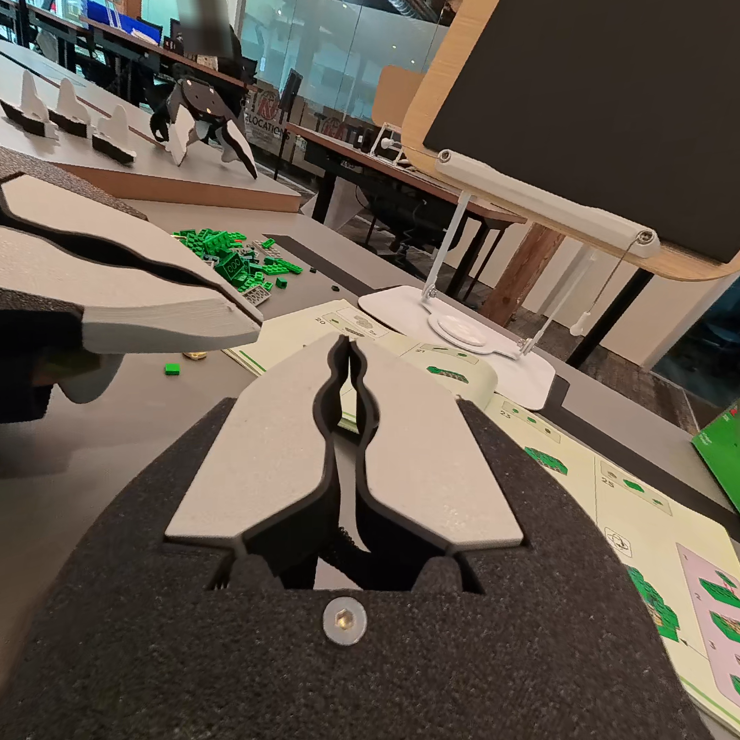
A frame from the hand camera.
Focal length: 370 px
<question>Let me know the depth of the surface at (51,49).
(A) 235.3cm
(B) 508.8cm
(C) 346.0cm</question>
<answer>C</answer>
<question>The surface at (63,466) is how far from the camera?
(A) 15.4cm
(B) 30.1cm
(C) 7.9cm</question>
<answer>A</answer>
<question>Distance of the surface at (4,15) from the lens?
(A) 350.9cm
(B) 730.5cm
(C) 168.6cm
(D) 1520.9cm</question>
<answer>A</answer>
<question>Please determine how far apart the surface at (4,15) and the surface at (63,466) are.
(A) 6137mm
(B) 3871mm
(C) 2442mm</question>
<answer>A</answer>
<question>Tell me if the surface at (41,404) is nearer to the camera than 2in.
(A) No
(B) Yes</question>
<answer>A</answer>
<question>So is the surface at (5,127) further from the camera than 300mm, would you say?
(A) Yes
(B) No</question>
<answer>A</answer>
